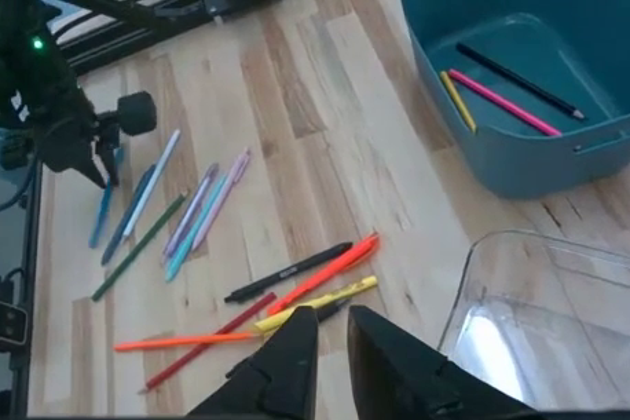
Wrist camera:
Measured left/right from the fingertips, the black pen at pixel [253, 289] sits 0.05 m to the left.
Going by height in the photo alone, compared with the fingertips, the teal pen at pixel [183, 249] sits higher.
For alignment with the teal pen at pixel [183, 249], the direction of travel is left.
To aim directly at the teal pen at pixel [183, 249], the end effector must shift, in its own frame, down.
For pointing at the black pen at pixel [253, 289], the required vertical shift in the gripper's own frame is down.
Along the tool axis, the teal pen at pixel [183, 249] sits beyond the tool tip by 0.38 m.
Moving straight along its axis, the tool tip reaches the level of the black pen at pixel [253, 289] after 0.32 m.
